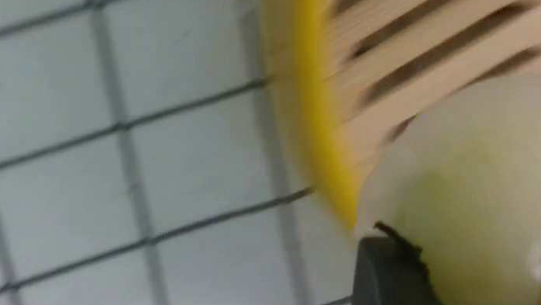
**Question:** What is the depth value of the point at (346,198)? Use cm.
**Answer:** about 21.9 centimeters

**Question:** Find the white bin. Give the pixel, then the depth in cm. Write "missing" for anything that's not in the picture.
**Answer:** missing

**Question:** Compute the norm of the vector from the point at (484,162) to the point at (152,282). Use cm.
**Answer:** about 16.2 centimeters

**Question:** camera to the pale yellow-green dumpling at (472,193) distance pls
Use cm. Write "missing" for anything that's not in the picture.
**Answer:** about 11.4 centimeters

